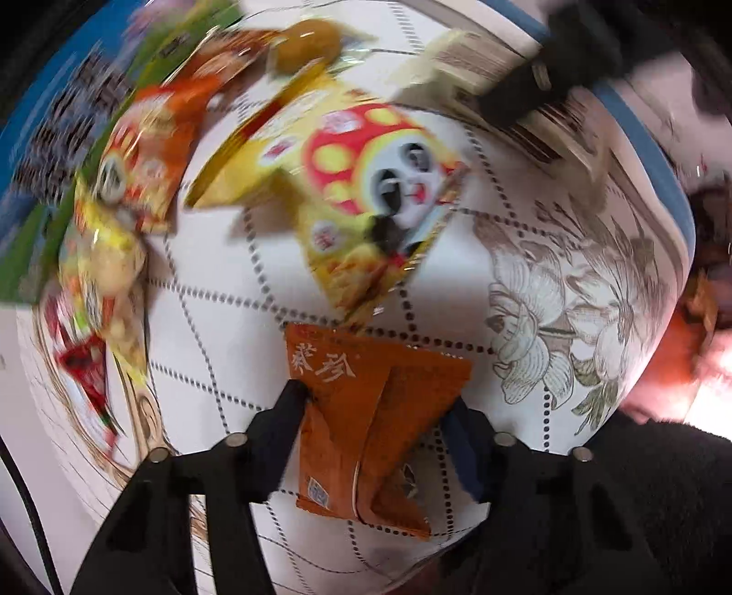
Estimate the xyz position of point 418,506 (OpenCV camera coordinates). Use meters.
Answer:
(0.027, 0.103, 0.121)

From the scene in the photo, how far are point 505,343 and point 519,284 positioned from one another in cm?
2.6

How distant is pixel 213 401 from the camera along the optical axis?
0.122m

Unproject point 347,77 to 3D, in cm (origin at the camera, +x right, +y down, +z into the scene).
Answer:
(-1.0, -12.4, 11.2)

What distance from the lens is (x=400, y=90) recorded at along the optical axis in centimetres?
10.2

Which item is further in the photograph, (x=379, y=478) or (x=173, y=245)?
(x=173, y=245)

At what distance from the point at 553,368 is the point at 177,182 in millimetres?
214

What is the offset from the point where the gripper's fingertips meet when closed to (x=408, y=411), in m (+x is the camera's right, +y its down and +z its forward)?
(0.014, -0.003, -0.045)

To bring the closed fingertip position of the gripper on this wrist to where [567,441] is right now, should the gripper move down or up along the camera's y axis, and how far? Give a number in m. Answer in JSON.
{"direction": "down", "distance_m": 0.035}

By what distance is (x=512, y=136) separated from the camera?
0.090 meters

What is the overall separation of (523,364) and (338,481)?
9.3cm

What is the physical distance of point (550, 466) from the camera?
5.6cm

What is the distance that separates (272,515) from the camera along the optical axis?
0.144 metres

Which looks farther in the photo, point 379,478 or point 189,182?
point 189,182

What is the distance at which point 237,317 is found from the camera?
12.0 centimetres

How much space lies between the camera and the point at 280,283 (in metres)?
0.117

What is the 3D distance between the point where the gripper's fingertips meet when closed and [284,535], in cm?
13.6

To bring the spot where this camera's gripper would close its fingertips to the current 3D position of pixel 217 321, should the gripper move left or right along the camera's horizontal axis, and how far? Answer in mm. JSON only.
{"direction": "left", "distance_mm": 70}

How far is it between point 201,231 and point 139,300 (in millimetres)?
55

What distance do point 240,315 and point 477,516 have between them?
16.8 centimetres

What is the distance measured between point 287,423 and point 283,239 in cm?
7.5

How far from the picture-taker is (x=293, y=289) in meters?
0.116

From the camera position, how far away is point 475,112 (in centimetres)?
9.1

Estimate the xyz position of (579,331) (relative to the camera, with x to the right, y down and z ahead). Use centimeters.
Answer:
(10.2, 1.0, 10.7)
